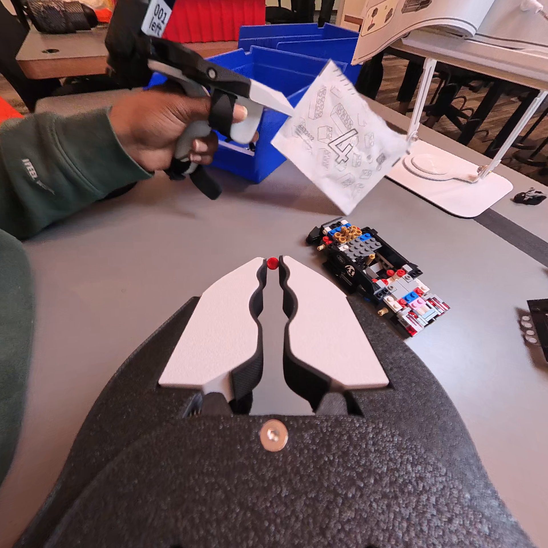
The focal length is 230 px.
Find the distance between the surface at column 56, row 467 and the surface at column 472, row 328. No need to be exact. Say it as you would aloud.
thirty-six centimetres
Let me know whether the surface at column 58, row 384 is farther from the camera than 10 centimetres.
yes
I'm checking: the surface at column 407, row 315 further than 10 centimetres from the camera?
yes
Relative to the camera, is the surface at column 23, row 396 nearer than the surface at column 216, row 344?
no
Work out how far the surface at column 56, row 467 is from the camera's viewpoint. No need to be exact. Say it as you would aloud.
fifteen centimetres
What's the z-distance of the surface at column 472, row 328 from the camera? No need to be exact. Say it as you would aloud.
twenty-three centimetres
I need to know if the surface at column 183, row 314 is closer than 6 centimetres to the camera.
no
